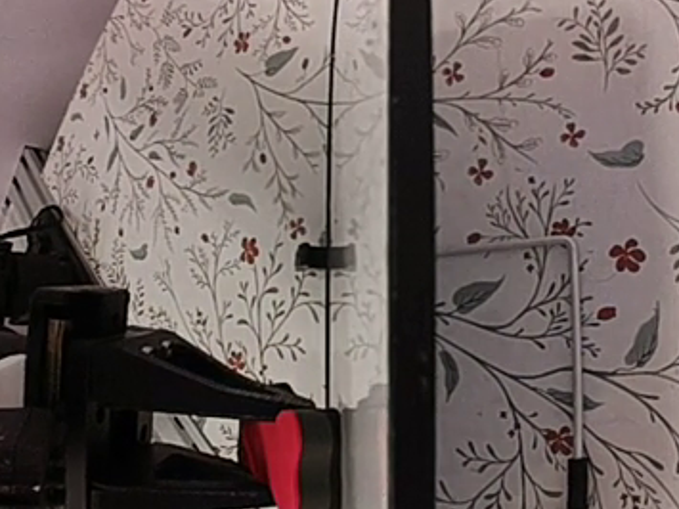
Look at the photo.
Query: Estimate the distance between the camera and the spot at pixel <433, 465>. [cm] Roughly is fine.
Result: 8
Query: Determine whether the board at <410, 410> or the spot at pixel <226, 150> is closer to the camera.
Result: board at <410, 410>
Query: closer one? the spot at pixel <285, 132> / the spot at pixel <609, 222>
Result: spot at pixel <609, 222>
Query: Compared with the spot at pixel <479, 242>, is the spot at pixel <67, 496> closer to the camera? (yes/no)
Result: yes
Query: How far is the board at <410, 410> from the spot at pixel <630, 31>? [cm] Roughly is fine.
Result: 29
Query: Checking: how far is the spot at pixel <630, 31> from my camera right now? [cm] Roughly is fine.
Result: 30
